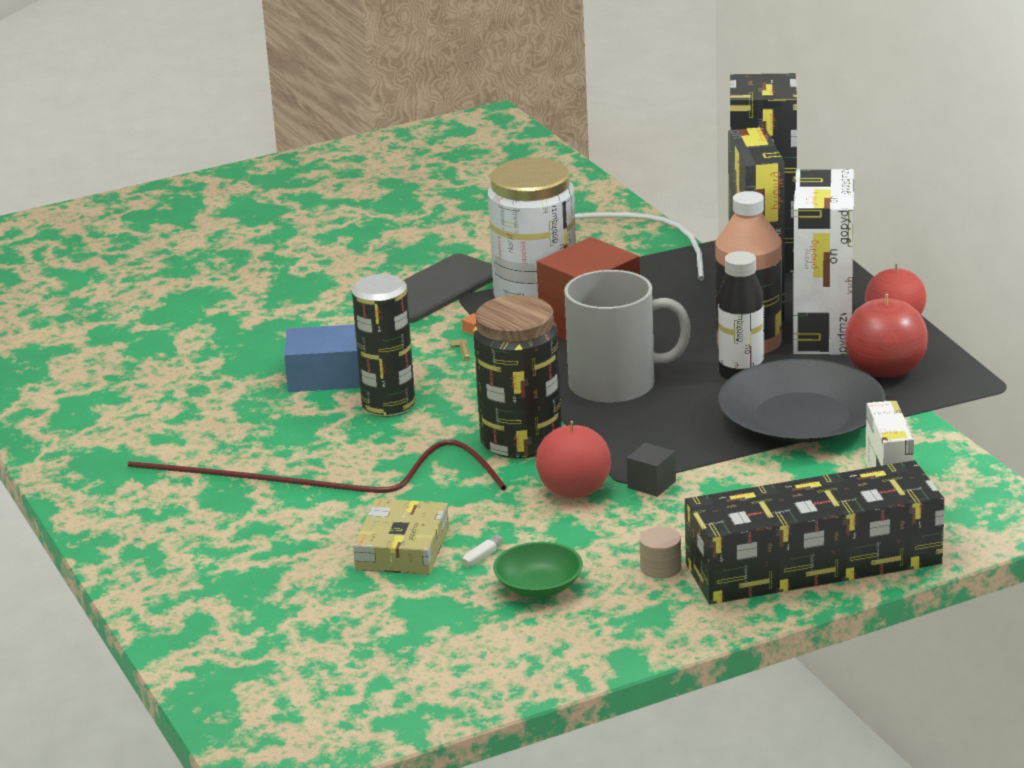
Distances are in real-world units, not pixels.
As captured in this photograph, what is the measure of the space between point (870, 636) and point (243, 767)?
1.504 m

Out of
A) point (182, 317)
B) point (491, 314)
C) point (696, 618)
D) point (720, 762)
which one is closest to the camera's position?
point (696, 618)

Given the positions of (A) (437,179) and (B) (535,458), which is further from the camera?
(A) (437,179)

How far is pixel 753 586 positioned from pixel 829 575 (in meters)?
0.069

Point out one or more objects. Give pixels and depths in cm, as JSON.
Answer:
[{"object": "box", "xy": [813, 531], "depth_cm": 221.5}, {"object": "jar", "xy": [516, 374], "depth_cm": 241.3}]

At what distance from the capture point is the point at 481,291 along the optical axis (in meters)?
2.780

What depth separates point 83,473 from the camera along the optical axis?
97.58 inches

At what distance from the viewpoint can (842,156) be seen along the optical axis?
124.13 inches

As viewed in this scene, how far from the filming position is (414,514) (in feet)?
7.645

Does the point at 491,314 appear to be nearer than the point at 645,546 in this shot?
No

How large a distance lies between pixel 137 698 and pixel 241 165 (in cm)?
87.1

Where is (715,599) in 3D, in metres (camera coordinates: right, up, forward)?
(0.174, -0.184, 2.223)

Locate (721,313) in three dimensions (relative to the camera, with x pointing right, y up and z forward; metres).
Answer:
(0.205, 0.069, 2.550)

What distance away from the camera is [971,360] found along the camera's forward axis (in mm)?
2588

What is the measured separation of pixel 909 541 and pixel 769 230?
17.78 inches

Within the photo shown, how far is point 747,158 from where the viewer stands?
2612 mm

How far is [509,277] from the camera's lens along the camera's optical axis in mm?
2715

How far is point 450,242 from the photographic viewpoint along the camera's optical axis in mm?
2896
